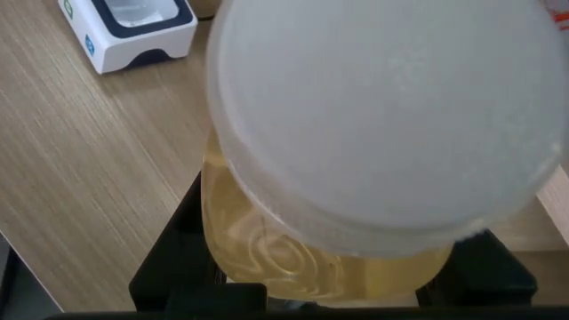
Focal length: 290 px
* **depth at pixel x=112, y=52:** 11.2 inches.
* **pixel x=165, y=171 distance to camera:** 12.7 inches.
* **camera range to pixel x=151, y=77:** 13.6 inches.
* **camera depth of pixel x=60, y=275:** 9.8 inches.
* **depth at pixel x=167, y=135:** 13.2 inches.
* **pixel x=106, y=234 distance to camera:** 10.9 inches.
